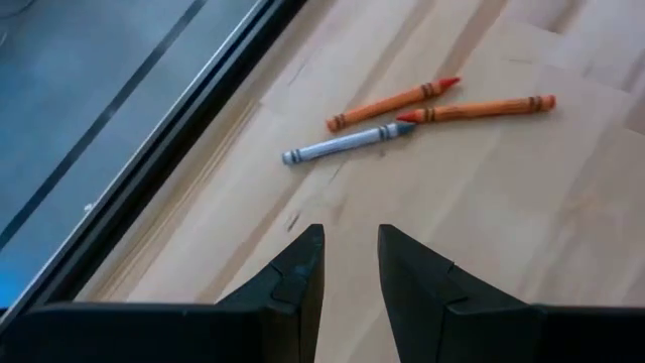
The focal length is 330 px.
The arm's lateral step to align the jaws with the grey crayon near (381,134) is 2.6 cm right.
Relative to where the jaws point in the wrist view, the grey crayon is 1.3 cm up.
